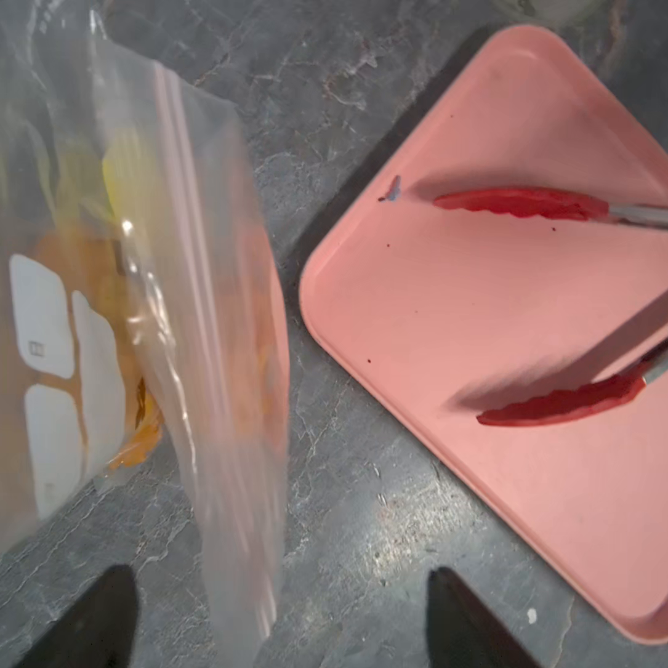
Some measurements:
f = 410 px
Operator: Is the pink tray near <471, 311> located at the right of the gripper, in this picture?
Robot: Yes
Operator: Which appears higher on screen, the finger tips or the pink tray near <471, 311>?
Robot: The pink tray near <471, 311>
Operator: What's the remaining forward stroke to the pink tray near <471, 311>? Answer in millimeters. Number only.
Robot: 168
